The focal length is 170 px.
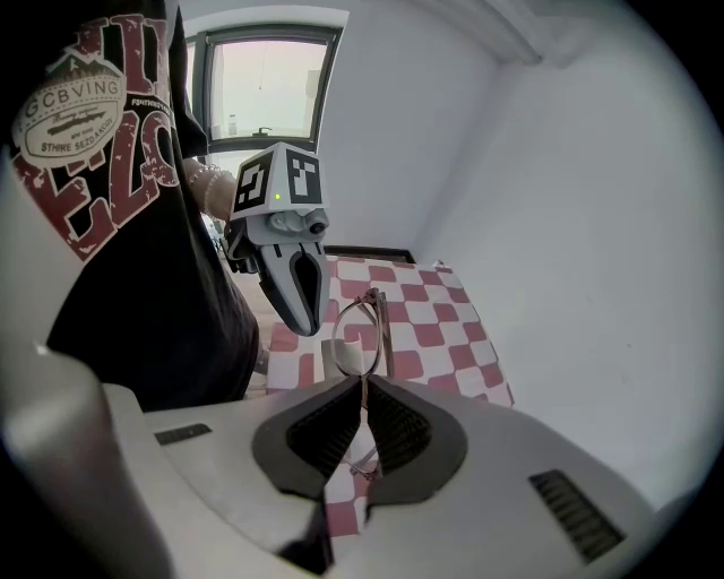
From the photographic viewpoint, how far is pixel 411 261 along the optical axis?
5.698 feet

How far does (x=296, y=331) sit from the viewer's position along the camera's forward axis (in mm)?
177

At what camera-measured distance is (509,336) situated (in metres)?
0.81

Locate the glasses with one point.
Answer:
[360, 331]

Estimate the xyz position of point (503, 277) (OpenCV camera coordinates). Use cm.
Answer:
(83.6, -7.0, 85.7)

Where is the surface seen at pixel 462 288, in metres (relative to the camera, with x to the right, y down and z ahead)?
(0.356, -0.001, 0.574)

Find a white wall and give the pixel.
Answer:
[544, 204]

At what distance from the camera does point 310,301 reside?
19.5 cm

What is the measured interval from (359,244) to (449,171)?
41.30 inches

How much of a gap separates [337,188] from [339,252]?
0.58 m

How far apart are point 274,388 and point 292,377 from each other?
40 mm

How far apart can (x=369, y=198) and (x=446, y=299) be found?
3.620 ft

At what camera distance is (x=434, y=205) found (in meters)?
1.40

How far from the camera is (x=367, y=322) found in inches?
15.75

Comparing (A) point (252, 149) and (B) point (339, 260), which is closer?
(B) point (339, 260)

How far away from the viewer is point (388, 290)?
1.578 ft

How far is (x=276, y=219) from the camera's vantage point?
15.5 centimetres

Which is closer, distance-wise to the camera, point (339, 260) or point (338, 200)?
point (339, 260)

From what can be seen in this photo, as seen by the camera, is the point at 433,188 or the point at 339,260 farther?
the point at 433,188
